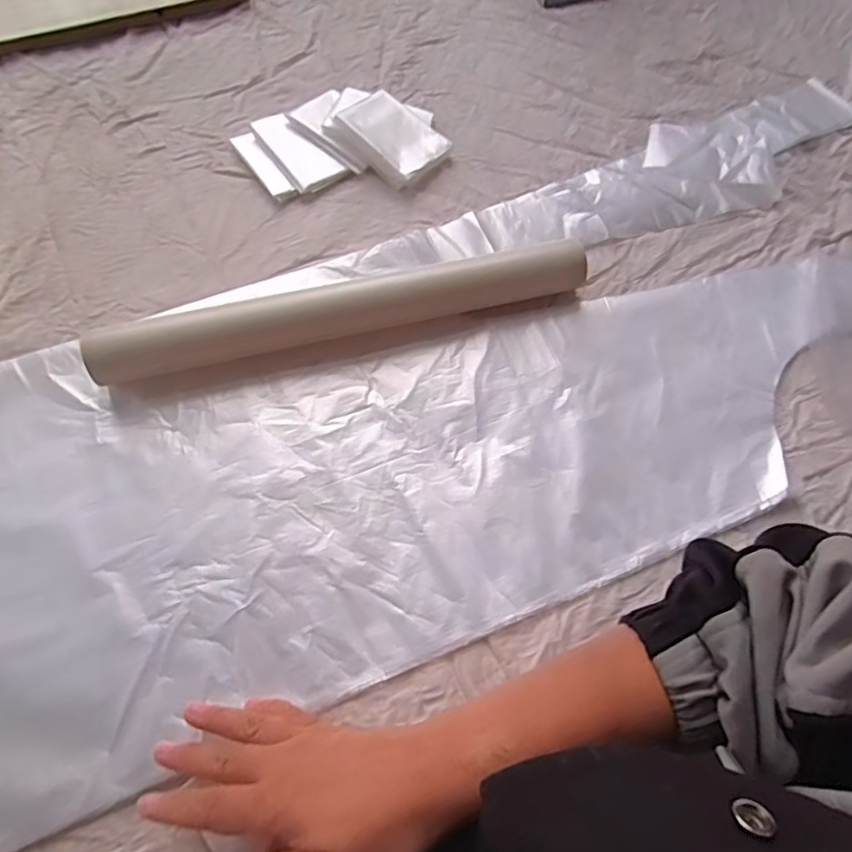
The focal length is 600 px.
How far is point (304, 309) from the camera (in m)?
0.424
